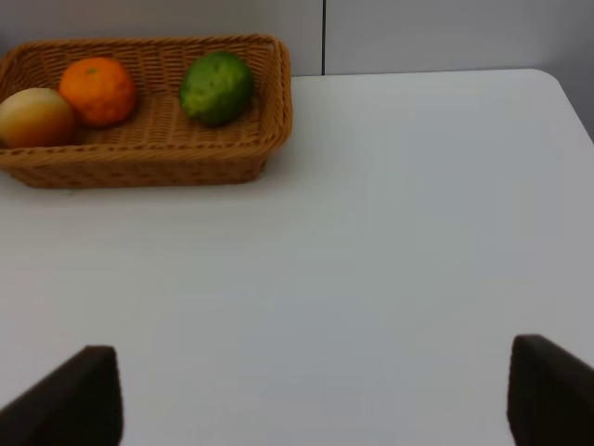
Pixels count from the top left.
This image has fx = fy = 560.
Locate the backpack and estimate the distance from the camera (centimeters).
backpack not found
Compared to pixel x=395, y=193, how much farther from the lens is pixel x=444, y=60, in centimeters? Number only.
14.1
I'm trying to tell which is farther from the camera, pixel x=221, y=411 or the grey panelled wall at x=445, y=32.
grey panelled wall at x=445, y=32
